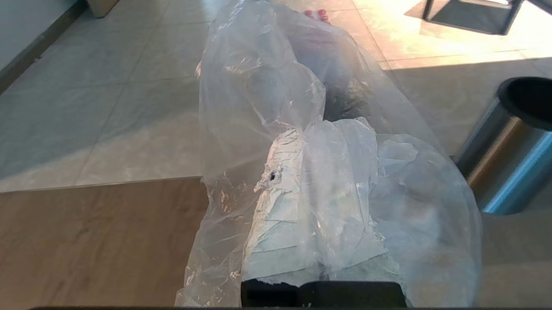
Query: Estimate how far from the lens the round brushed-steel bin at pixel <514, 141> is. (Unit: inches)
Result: 27.2 in
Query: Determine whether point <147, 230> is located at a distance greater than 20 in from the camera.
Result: yes
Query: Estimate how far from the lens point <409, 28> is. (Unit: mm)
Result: 1604 mm
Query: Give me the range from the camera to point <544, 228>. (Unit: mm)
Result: 788 mm
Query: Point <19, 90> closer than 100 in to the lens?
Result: yes
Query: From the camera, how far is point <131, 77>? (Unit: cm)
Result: 145.2 cm
